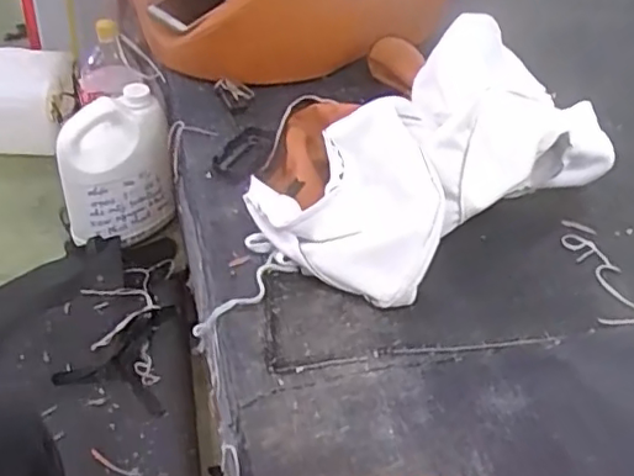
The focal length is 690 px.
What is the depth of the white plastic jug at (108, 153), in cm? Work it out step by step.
Edges: (128, 84), (127, 244)
Real size: about 27.6 cm
Apparent size = sqrt((128 - 127)^2 + (244 - 84)^2) = 160 px
Distance from the camera = focal length * real size / apparent size = 690 * 27.6 / 160 = 119.0 cm
